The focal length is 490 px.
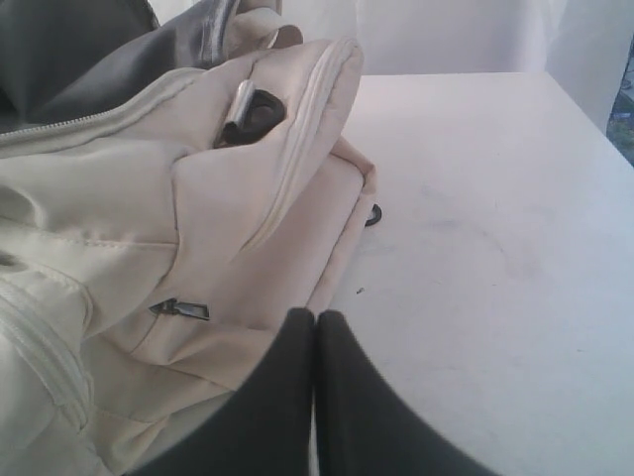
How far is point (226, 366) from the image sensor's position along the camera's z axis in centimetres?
26.9

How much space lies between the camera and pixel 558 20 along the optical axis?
2.289 ft

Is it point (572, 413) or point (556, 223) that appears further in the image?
point (556, 223)

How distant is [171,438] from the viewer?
268 mm

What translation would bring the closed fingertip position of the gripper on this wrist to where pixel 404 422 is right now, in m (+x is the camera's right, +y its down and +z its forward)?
(0.014, -0.001, -0.047)

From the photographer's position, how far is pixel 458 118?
0.595m

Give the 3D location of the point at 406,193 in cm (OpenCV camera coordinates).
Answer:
(8.6, -2.2, 46.5)

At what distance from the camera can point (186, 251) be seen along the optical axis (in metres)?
0.185

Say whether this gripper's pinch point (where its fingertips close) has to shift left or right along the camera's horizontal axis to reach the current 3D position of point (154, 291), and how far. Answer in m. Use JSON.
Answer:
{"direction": "left", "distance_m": 0.063}

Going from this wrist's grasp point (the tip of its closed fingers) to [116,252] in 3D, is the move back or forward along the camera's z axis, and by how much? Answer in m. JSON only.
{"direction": "forward", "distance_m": 0.060}

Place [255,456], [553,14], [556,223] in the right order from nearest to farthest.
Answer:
[255,456]
[556,223]
[553,14]

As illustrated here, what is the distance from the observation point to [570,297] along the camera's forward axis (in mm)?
348

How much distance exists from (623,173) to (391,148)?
0.738 ft

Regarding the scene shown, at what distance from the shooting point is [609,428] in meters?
0.268

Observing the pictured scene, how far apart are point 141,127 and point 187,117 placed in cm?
2.6

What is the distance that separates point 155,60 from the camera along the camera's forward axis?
0.320m

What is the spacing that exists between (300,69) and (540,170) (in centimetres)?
31.0

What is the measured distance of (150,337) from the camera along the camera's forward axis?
26.5 cm

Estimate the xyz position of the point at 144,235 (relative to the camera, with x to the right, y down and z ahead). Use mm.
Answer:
(-63, 7, 181)

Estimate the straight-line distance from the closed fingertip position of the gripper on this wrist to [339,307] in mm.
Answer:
233

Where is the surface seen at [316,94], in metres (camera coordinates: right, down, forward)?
(0.000, -0.066, 0.264)

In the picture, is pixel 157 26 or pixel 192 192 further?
pixel 157 26

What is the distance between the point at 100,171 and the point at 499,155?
1.421ft

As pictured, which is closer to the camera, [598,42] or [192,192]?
[192,192]

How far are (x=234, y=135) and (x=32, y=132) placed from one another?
87 millimetres

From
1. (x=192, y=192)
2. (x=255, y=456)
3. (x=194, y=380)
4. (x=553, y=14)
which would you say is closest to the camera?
(x=255, y=456)

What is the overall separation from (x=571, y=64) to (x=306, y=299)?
2.054ft
